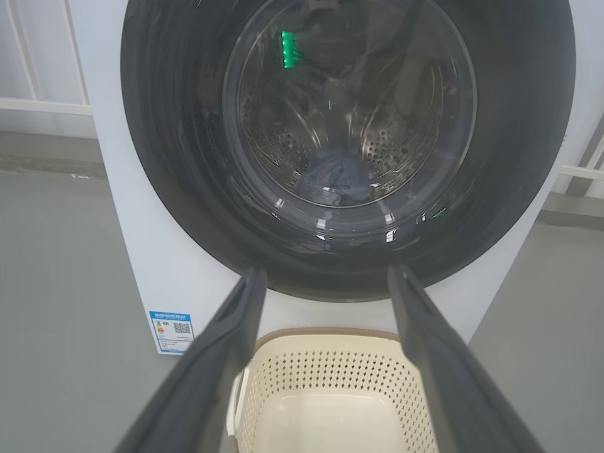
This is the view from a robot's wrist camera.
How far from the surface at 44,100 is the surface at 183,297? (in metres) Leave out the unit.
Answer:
0.889
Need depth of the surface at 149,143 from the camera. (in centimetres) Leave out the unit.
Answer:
33.4
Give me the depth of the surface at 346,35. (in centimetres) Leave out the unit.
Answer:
31.4
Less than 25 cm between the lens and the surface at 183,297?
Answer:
Nope
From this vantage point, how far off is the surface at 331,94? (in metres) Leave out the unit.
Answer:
0.362
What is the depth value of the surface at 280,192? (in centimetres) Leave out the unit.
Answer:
41.7
